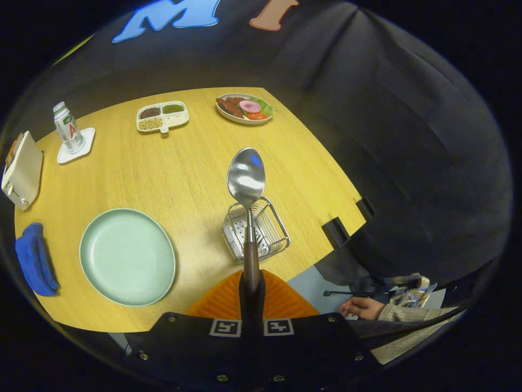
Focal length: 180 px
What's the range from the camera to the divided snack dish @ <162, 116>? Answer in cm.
43.1 centimetres.
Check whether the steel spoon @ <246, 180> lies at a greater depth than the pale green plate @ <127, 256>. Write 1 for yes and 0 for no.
0
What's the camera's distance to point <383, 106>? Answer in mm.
471 millimetres.
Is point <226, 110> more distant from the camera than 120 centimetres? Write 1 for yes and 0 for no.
0
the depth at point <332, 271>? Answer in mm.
1052 millimetres.
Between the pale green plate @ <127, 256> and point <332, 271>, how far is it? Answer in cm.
121.5 centimetres.
